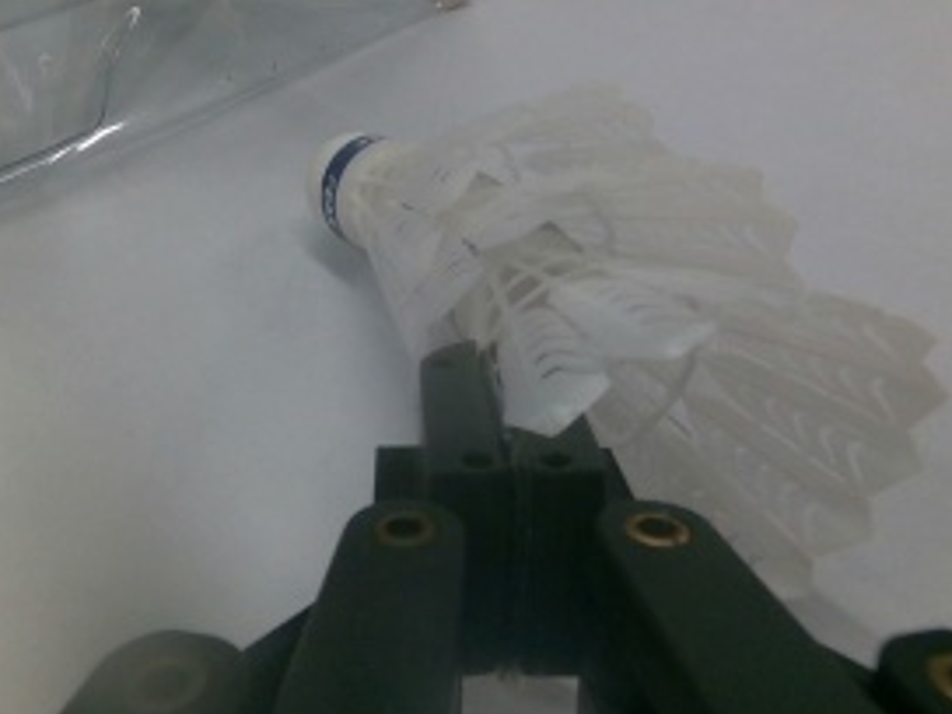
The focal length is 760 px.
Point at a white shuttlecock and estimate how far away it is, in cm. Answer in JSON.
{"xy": [572, 246], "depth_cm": 12.7}
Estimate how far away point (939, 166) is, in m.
0.188
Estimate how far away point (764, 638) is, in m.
0.057
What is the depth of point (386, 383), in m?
0.158
